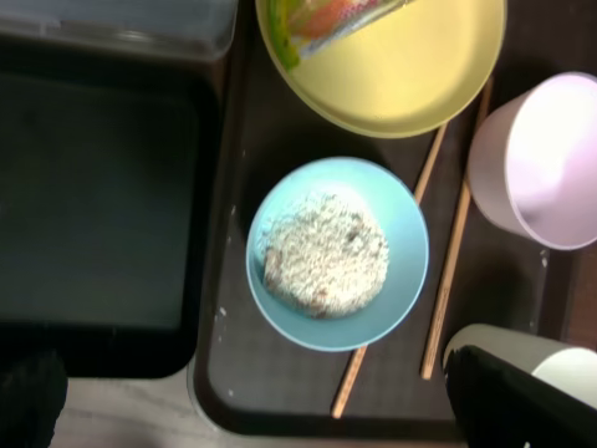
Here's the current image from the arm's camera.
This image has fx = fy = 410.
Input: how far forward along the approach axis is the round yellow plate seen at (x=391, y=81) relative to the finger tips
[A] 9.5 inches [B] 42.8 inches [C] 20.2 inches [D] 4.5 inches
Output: [A] 9.5 inches
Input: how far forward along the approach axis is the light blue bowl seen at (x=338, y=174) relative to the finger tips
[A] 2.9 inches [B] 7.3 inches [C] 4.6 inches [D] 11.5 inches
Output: [B] 7.3 inches
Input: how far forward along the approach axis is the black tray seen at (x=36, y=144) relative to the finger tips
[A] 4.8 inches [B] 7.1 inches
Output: [B] 7.1 inches
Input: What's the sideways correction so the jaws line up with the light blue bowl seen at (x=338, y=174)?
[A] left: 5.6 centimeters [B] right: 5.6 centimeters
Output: [B] right: 5.6 centimeters
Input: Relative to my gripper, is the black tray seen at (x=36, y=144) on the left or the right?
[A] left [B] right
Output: [A] left
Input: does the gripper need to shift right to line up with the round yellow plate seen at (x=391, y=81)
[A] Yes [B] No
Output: [A] Yes
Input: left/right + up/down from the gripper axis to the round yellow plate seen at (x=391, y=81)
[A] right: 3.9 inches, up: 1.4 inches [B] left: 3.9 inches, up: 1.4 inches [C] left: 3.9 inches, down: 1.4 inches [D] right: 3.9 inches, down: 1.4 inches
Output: [A] right: 3.9 inches, up: 1.4 inches
